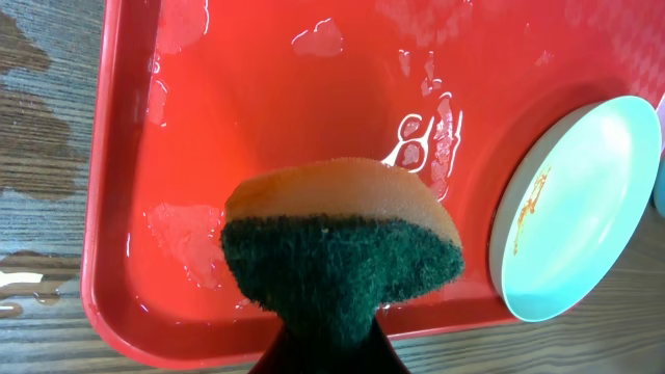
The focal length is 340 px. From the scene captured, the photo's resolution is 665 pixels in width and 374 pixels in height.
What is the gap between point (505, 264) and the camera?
0.24 metres

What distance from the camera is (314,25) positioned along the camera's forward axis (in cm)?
14.1

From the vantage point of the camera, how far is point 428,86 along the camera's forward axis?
0.581ft

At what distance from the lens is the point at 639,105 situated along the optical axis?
9.49 inches

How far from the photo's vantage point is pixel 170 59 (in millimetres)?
123

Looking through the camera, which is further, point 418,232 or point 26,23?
point 26,23

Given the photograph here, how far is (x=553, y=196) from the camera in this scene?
0.27m

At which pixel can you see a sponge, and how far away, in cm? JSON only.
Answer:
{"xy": [343, 255], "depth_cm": 6.4}

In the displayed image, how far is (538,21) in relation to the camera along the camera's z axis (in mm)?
196

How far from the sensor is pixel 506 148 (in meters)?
0.22

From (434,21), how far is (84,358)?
225 mm

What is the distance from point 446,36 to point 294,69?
8.4 cm

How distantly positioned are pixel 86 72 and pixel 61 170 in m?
0.04

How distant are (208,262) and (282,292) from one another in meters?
0.10

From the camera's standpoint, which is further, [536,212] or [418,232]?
[536,212]

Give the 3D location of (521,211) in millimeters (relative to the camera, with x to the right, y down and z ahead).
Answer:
(133, 17, 237)

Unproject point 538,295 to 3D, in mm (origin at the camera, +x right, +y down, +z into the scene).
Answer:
(182, 95, 296)

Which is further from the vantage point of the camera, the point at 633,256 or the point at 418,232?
the point at 633,256
